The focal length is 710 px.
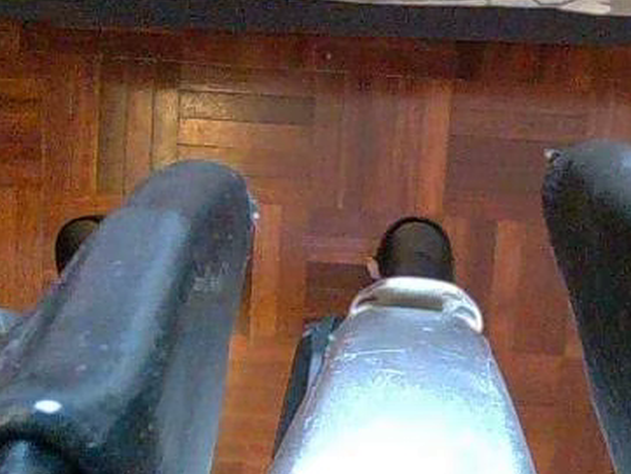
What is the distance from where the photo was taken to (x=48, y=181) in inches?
27.42

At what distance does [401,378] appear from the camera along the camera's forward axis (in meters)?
0.186

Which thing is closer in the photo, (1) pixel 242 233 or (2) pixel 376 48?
(1) pixel 242 233

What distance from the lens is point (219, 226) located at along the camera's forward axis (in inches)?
3.23

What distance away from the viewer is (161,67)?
676 mm

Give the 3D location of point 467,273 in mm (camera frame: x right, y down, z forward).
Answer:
(148, 36, 670)

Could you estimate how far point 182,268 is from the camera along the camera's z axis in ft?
0.225

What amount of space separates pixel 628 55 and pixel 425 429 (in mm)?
590

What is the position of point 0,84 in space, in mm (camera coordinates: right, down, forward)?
(-298, -144, 694)

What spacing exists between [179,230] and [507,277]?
0.626 m

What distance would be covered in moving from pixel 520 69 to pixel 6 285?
540 millimetres

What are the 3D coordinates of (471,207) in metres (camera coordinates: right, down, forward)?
(0.150, -0.028, 0.662)

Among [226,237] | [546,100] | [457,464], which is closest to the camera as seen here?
[226,237]

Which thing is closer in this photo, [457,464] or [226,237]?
[226,237]

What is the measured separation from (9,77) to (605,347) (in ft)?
2.338

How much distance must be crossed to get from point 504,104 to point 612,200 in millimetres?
603

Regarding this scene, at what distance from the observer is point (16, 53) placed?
2.261ft

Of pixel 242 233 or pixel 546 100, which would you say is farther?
pixel 546 100

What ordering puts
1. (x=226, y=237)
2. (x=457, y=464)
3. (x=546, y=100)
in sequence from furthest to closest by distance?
1. (x=546, y=100)
2. (x=457, y=464)
3. (x=226, y=237)

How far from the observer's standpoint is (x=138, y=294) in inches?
2.50

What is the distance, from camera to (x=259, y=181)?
0.680 m

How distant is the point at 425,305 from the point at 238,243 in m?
0.239

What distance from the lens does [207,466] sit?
0.079m
